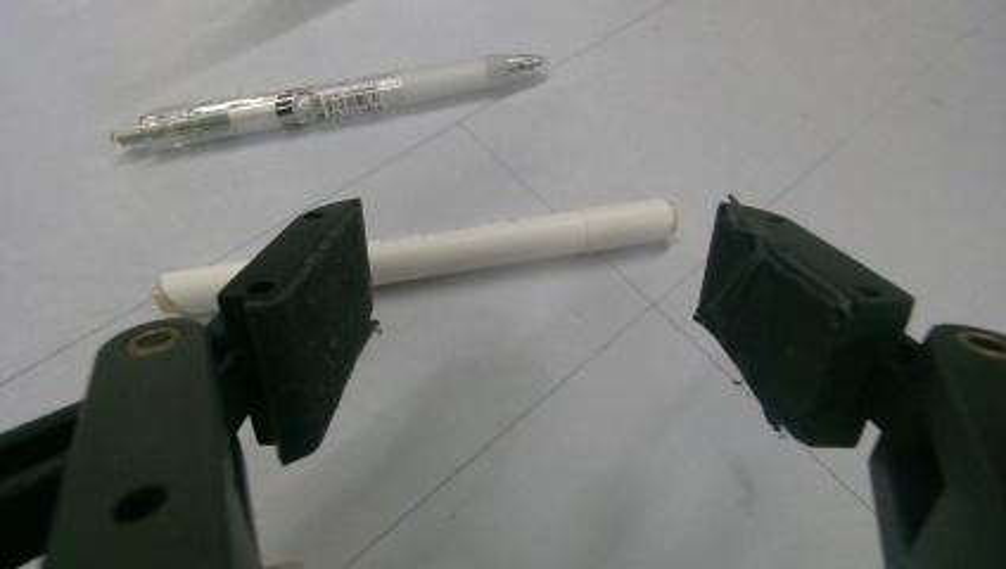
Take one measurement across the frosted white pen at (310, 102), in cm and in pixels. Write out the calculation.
Real size ~ 14.9 cm
Opposite edges: (112, 137), (542, 62)
Size in the image = sqrt((542 - 112)**2 + (137 - 62)**2) = 436 px
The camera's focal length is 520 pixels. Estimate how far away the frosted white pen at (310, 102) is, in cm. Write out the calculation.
Distance from the camera = focal length * real size / size in the image = 520 * 14.9 / 436 = 17.8 cm
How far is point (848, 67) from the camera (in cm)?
19.7
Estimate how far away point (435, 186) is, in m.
0.168
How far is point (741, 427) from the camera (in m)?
0.133
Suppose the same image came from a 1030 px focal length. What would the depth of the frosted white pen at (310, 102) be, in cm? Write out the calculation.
Distance from the camera = focal length * real size / size in the image = 1030 * 14.9 / 436 = 35.2 cm
